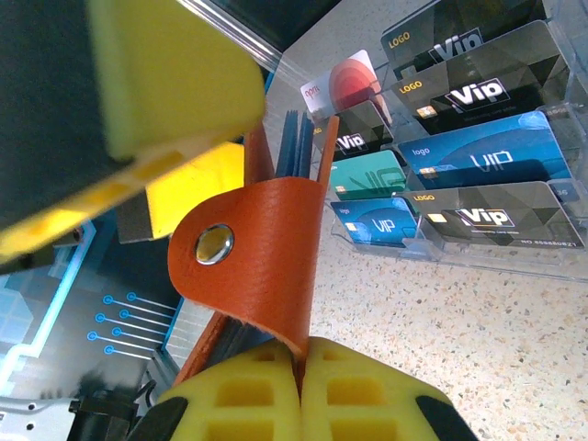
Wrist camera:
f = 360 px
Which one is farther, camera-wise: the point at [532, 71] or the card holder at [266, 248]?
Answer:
I'd go with the point at [532, 71].
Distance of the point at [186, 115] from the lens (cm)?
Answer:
It's 6.3 centimeters away.
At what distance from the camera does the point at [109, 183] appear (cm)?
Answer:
Depth: 6.1 centimeters.
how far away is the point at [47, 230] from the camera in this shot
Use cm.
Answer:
About 6.8 centimeters from the camera.
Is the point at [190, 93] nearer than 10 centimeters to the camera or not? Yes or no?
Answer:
Yes
